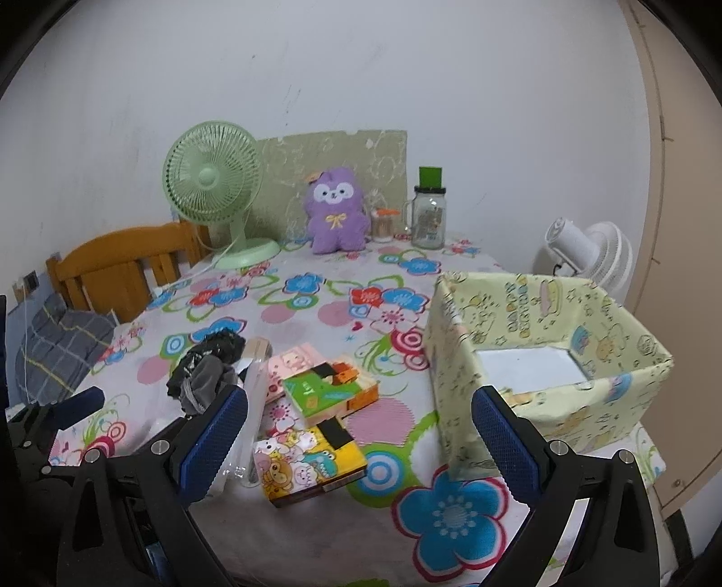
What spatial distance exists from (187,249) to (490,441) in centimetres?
82.7

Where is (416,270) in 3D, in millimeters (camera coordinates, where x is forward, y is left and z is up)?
(505, -107, 73)

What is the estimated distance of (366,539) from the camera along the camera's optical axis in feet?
0.450

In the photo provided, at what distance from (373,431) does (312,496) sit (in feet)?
0.255

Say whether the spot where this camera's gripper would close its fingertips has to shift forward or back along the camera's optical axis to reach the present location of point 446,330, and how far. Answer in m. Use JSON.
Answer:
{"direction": "forward", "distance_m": 0.073}

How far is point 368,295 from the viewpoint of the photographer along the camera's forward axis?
42.5 centimetres

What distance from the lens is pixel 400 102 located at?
0.556 m

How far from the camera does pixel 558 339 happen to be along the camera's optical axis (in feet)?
0.866

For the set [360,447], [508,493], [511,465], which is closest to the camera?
[511,465]

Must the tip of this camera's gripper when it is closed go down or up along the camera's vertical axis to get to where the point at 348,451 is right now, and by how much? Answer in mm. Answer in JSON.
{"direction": "down", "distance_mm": 62}

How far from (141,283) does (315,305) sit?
75.3 cm

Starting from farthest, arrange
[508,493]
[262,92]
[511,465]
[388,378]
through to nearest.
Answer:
1. [262,92]
2. [388,378]
3. [508,493]
4. [511,465]

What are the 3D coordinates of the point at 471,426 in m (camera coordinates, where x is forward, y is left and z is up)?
(0.136, -0.062, -0.065)

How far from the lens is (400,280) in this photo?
47.4cm

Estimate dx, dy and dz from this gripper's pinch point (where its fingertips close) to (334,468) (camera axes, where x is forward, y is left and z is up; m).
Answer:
(0.036, 0.018, -0.070)

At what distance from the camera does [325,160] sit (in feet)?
2.076

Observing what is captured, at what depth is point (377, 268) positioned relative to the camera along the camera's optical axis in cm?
51.8

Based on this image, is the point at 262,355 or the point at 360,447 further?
the point at 262,355

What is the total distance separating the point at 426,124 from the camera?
586mm

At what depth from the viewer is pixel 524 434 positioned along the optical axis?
7.2cm

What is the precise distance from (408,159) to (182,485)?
0.748 m

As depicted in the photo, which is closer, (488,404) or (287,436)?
(488,404)

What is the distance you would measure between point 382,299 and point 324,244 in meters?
0.247

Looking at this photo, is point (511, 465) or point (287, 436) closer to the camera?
point (511, 465)

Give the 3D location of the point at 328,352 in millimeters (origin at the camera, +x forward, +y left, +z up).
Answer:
(314, 34, -49)

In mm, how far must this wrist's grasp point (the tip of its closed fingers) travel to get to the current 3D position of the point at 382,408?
125

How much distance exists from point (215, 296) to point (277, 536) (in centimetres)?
41.7
